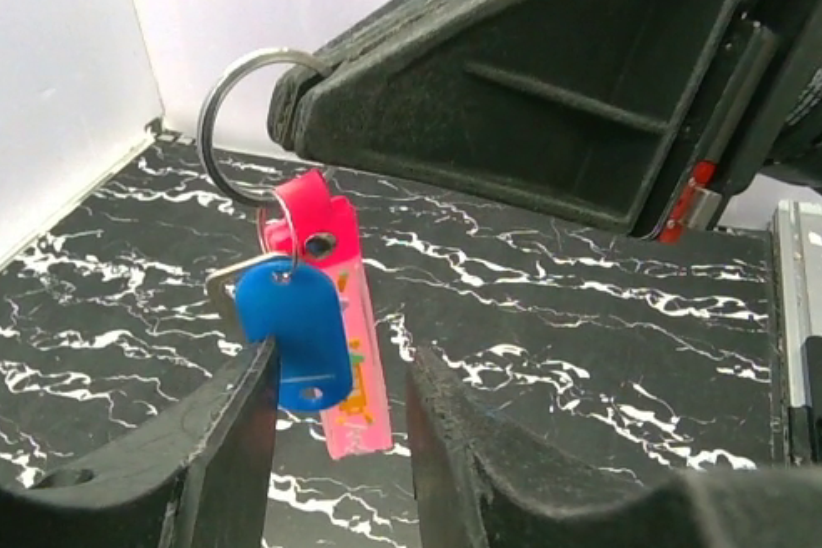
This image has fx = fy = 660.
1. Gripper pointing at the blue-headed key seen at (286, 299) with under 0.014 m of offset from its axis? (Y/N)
N.
